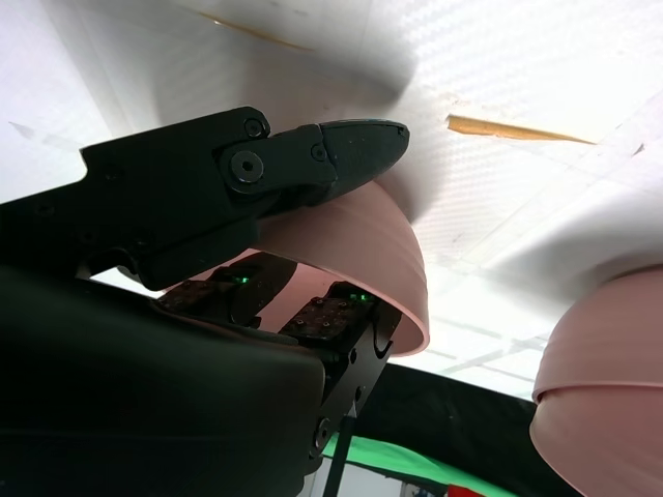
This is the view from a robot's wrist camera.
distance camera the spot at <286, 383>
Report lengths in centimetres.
7.6 centimetres.
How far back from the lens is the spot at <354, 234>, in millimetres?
127 millimetres.
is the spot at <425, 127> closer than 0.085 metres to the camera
No.
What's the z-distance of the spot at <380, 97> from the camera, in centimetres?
13.3 centimetres.
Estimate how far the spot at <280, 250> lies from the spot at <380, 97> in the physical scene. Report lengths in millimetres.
60 millimetres.
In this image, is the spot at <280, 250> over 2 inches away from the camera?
Yes.
